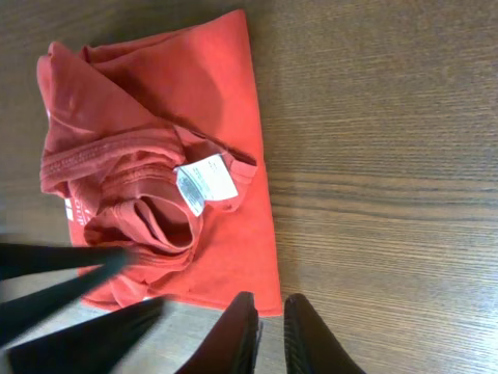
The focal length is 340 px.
[INFO] alignment offset from the gripper's centerline to the orange cloth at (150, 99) (cm): left: 10, up: 2
[INFO] the orange cloth axial distance ahead of gripper (cm): 21
